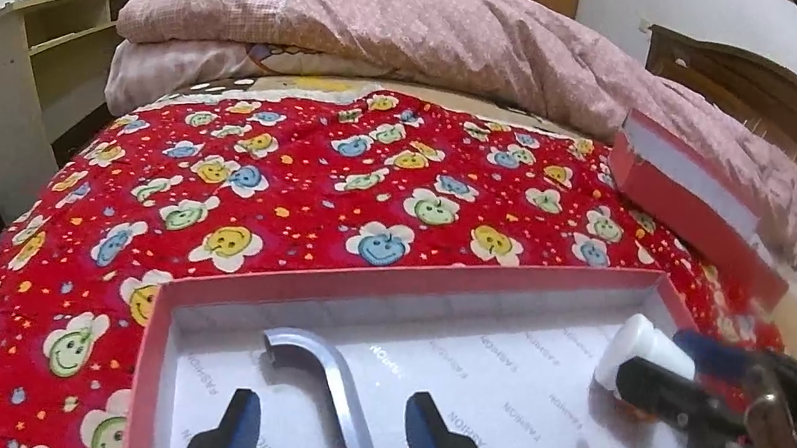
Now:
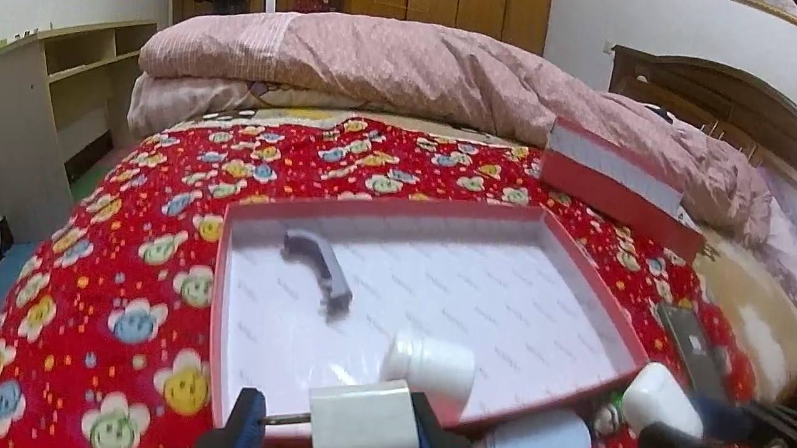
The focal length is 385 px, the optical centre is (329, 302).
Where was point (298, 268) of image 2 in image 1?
[288, 399]
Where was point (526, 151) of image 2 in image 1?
[590, 145]
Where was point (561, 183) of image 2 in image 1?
[646, 201]
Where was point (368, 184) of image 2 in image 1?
[408, 208]
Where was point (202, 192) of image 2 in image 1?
[148, 222]
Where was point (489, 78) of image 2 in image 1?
[542, 50]
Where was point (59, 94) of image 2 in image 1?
[43, 67]
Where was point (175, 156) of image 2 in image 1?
[136, 149]
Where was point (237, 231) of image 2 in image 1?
[185, 321]
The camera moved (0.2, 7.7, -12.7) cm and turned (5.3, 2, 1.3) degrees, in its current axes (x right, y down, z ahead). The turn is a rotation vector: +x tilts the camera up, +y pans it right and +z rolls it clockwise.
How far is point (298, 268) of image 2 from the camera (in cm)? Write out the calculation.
Same point in image 1: (288, 399)
Lens distortion: small
Corrected for the turn = (288, 399) rotated by (-5.3, -2, -1.3) degrees = (276, 440)
Disparity in y = 440 - 268 = 172 px
Pixels from centre = 440 - 302 = 138 px
Depth = (focal length * move down - pixels from centre * move ahead) / disparity = (385 * 7.7 - 138 * (-12.7)) / 172 = (2964.5 - (-1752.6)) / 172 = 4717.1 / 172 = 27.4 cm
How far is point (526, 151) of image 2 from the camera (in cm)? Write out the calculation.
Same point in image 1: (590, 145)
Lens distortion: too large to triangulate
Depth by eye: about 57.7 cm
